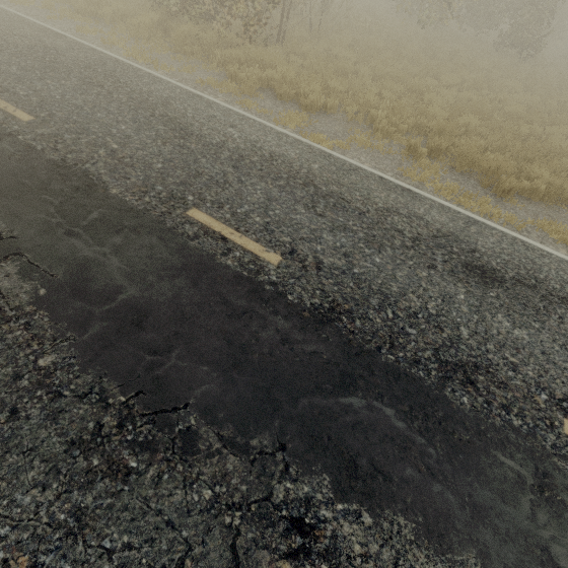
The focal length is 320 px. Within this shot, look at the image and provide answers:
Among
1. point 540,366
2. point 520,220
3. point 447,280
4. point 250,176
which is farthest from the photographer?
point 520,220

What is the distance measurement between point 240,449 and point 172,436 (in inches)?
22.6

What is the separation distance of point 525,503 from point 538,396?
1186 mm

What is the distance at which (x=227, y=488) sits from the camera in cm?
259

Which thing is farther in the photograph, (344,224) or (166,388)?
(344,224)

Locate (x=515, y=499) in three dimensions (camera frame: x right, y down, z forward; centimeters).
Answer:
(198, 183, 289)

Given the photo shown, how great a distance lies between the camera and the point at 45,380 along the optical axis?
284 cm

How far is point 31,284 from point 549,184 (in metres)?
10.6

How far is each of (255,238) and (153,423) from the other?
8.24 ft

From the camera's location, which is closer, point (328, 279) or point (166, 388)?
point (166, 388)

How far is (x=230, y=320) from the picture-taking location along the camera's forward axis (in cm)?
351

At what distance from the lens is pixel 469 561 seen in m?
2.56

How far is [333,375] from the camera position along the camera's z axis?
3.31 m

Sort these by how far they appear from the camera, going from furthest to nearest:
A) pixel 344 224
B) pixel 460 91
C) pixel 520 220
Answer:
pixel 460 91
pixel 520 220
pixel 344 224

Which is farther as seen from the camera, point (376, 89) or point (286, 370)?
point (376, 89)

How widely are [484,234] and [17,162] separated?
744 centimetres

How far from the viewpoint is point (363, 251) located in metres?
4.66

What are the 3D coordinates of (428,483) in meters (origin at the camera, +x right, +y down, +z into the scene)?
(1.22, 1.68, 2.84)

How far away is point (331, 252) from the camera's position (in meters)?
4.51

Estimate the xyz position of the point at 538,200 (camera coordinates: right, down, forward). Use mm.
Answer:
(5665, -1882, 7232)

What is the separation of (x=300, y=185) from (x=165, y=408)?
4.08m

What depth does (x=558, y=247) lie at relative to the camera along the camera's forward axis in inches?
241

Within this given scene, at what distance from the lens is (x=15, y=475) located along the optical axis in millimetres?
2423
